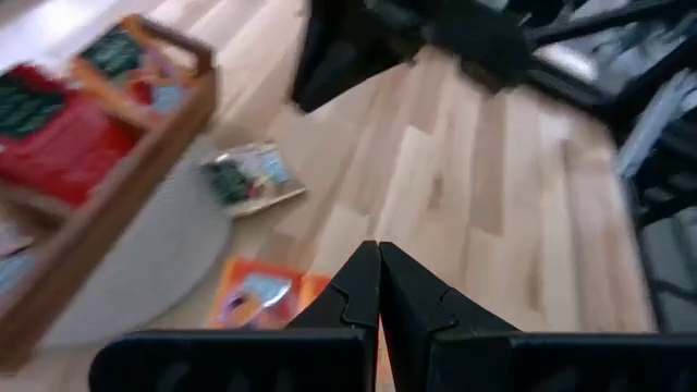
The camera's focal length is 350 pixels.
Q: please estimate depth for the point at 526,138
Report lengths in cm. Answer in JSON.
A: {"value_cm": 47.3}
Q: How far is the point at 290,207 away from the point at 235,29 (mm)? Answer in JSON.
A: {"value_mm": 240}
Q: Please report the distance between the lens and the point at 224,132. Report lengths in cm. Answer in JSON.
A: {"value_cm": 33.0}
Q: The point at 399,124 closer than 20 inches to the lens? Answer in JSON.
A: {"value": true}
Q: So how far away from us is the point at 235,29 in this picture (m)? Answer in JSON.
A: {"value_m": 0.408}
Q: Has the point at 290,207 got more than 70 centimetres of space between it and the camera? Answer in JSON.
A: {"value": false}
